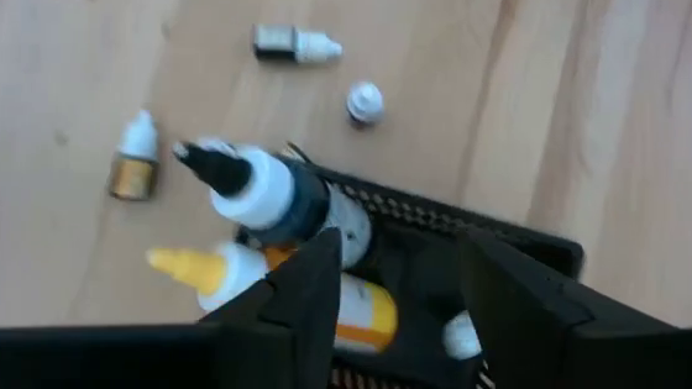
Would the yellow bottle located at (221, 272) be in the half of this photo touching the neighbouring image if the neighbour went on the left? Yes
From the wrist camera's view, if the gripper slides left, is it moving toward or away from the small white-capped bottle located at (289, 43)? Toward
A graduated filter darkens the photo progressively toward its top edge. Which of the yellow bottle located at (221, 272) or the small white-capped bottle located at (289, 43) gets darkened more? The small white-capped bottle
